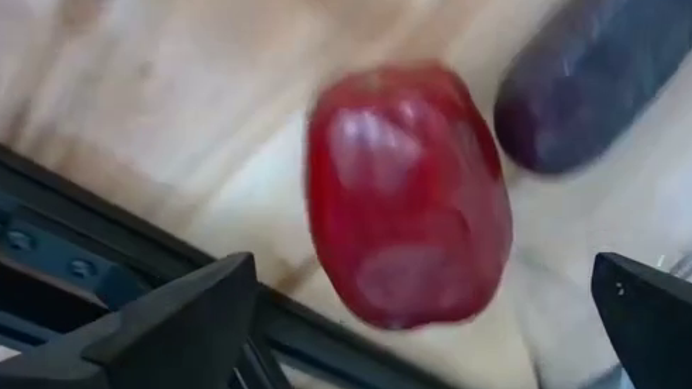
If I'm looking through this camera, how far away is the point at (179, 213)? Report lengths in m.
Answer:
0.196 metres
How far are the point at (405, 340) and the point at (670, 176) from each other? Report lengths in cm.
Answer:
15.5 centimetres
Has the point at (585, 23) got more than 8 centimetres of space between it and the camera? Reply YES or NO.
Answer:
YES
